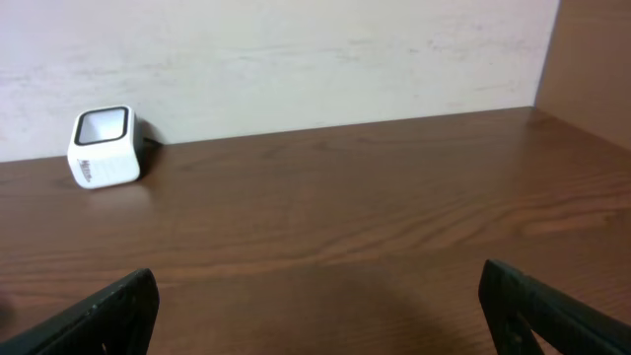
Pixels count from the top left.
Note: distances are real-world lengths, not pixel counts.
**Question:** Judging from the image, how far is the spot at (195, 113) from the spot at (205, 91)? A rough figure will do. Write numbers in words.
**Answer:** Five centimetres

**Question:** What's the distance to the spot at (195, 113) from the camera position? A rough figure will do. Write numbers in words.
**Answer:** Fifty-seven centimetres

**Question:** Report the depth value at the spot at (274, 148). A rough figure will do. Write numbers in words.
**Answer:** Fifty-four centimetres

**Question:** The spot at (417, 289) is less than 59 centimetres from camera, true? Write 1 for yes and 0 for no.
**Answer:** 1

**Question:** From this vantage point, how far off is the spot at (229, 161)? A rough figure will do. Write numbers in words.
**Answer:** Fifty-one centimetres

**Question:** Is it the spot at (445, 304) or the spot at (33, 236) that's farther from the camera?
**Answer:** The spot at (33, 236)

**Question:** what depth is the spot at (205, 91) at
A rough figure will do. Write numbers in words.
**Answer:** Fifty-five centimetres

